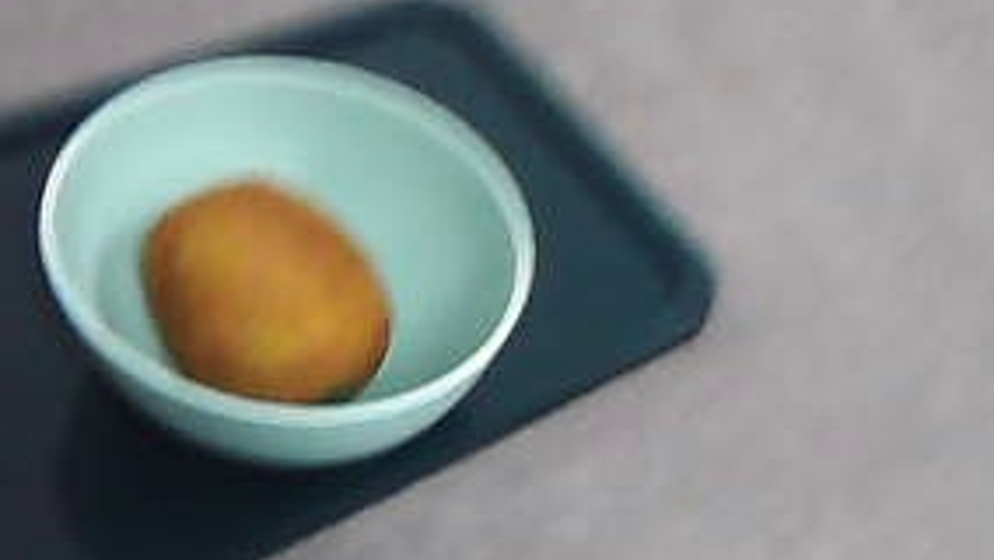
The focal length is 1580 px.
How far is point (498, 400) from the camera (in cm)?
46.6
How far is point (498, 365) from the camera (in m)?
0.473
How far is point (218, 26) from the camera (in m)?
0.520
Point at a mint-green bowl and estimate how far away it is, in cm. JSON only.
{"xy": [393, 162], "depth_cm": 45.8}
